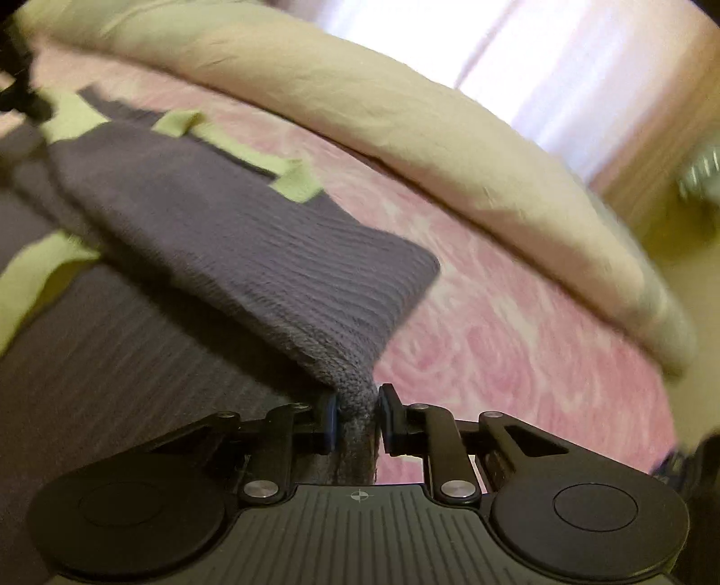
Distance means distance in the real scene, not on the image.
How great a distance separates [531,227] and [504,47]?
1320mm

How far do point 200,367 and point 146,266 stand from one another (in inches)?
2.51

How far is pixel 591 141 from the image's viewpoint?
116.9 cm

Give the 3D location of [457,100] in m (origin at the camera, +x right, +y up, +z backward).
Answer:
(0.221, 0.471, -0.611)

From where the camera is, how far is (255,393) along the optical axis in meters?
0.14

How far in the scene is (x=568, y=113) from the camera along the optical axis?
3.734 feet

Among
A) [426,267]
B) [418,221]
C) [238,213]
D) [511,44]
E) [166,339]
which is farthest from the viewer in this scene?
[511,44]

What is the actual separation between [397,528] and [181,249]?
0.15 m

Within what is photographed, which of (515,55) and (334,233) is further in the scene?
(515,55)

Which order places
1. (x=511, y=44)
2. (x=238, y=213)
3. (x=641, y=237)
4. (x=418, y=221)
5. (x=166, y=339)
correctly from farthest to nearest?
(x=641, y=237)
(x=511, y=44)
(x=418, y=221)
(x=238, y=213)
(x=166, y=339)

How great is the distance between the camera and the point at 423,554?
43 millimetres

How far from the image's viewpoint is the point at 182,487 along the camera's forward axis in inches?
2.16

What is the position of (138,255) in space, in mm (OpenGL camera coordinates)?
(-114, 31, -148)

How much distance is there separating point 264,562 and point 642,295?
0.65 metres

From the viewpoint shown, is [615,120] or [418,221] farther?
[615,120]

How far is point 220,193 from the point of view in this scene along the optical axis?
0.20 metres

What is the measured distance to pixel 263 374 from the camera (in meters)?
0.14

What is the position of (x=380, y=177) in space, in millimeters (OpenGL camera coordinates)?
(30, 173, -401)

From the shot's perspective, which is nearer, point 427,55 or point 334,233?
point 334,233

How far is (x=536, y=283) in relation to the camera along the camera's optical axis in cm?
43.0

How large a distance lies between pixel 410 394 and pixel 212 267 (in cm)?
14.2

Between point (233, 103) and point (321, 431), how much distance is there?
0.46 m

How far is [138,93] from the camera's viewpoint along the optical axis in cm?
31.2
